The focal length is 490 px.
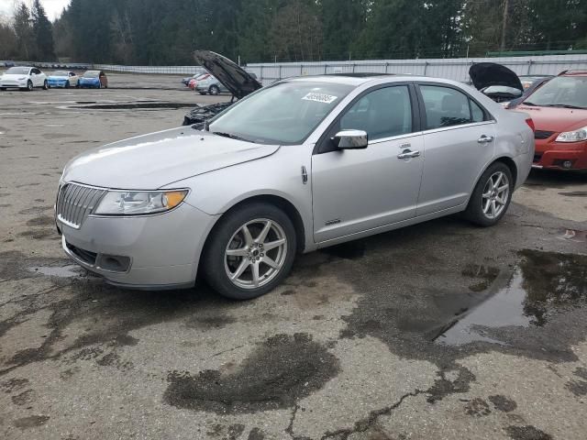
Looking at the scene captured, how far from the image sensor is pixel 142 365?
114 inches

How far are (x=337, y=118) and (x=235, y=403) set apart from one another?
7.92ft

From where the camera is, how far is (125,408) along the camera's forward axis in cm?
253

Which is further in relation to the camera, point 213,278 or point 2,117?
point 2,117

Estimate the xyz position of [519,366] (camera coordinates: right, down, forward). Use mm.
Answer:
(1350, 874, 2922)

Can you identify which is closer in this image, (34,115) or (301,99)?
(301,99)

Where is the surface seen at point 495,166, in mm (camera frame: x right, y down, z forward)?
(2180, -578, 5273)

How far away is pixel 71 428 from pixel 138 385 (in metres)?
0.41

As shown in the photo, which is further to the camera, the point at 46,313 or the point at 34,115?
the point at 34,115

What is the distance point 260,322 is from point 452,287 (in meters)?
1.64

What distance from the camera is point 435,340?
3178 millimetres

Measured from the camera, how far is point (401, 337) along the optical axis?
10.5 ft

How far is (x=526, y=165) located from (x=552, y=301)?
237 cm

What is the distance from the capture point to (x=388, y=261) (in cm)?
448

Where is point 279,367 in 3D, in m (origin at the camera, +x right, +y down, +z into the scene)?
(-0.08, 0.87, 2.88)

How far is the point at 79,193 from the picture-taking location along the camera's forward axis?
3434 millimetres

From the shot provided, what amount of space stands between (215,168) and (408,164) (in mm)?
1850

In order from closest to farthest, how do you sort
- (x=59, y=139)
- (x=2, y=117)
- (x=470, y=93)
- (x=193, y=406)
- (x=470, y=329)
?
(x=193, y=406), (x=470, y=329), (x=470, y=93), (x=59, y=139), (x=2, y=117)

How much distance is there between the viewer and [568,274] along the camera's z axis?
14.0ft

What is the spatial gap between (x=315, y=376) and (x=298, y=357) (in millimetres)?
213

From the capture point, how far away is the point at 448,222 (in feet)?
18.5

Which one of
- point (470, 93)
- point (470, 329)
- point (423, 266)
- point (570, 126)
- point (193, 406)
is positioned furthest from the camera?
point (570, 126)

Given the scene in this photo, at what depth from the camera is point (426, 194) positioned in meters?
4.64
